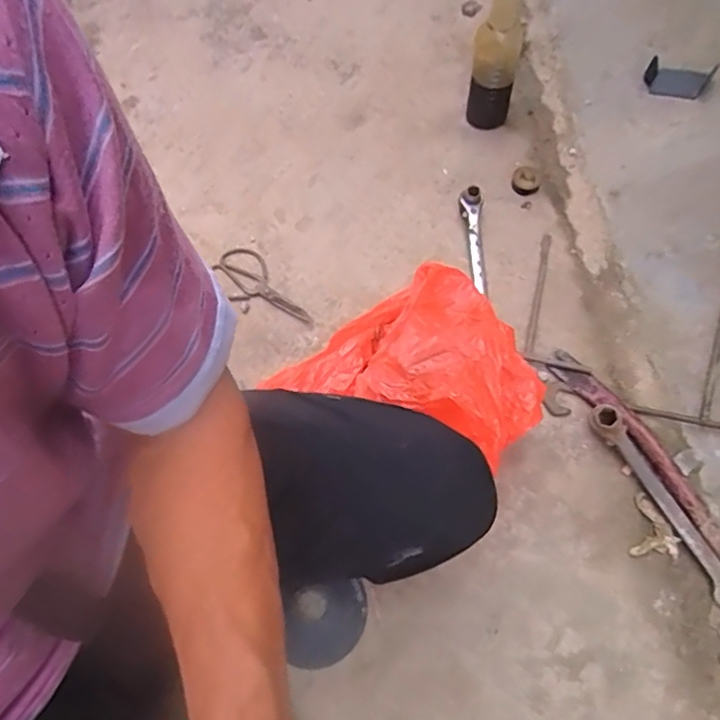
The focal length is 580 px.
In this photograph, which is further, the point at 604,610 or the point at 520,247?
the point at 520,247

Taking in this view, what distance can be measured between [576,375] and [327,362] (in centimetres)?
35.9

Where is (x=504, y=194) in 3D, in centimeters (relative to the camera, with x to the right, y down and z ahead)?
(25.4, -29.2, 102.9)

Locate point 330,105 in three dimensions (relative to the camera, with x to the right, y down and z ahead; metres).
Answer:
(-0.060, -0.507, 1.154)

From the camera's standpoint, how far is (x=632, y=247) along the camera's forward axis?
0.934 meters

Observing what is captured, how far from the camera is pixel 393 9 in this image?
1327mm

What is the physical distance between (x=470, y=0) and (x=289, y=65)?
42.6 centimetres

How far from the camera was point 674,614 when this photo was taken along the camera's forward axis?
0.699 meters

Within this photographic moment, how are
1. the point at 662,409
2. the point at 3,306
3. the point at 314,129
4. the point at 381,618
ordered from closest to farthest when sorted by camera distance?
the point at 3,306
the point at 381,618
the point at 662,409
the point at 314,129

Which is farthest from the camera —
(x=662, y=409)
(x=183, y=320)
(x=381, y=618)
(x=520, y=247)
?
(x=520, y=247)

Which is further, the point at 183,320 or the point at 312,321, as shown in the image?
the point at 312,321

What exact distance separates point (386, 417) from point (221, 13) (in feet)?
3.745

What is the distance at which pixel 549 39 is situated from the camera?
1.228m

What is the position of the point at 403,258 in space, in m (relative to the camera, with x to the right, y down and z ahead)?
(0.071, -0.166, 0.952)

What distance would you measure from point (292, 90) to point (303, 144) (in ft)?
0.594

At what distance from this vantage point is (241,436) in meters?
0.367

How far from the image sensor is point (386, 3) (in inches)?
52.87

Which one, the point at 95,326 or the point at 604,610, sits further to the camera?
the point at 604,610

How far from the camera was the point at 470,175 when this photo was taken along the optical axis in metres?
1.041

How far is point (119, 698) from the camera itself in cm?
41.9

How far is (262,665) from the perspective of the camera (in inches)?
11.53

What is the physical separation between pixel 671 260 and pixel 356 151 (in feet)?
1.881

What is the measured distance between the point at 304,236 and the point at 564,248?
1.437ft
